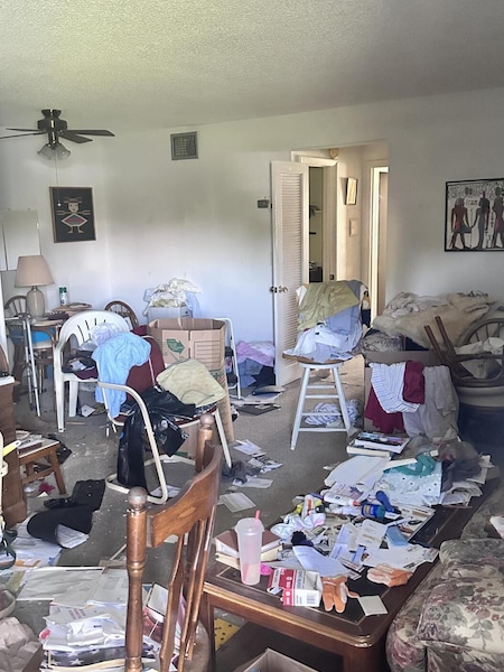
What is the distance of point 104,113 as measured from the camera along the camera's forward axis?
532cm

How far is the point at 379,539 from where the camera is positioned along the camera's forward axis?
6.93 ft

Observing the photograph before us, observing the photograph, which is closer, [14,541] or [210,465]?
[210,465]

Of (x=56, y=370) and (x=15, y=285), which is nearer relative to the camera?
(x=56, y=370)

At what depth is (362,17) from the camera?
2924 millimetres

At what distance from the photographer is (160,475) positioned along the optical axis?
3086 millimetres

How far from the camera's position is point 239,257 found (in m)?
6.06

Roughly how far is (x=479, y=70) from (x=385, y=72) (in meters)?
0.59

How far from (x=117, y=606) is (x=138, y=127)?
5.26m

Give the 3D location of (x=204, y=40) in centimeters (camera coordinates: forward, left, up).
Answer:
(327, 25, 153)

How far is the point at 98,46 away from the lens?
3304mm

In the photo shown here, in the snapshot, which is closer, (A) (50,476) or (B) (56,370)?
(A) (50,476)

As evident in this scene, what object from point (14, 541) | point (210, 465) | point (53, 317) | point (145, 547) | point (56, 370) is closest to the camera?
point (145, 547)

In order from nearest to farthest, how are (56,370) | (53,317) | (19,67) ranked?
(19,67), (56,370), (53,317)

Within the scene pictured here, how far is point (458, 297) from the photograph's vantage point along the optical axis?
4.54 metres

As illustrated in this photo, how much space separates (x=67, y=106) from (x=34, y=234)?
146cm

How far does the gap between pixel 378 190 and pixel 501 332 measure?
4.11 metres

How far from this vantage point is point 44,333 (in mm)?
5335

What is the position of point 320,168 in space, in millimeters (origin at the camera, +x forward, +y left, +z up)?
(7284, -794, 1931)

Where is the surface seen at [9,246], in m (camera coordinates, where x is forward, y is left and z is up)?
(5.75, 2.22, 0.81)

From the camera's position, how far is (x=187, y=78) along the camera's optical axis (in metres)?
4.11

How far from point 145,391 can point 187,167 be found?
3410mm

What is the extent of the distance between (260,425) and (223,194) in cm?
245
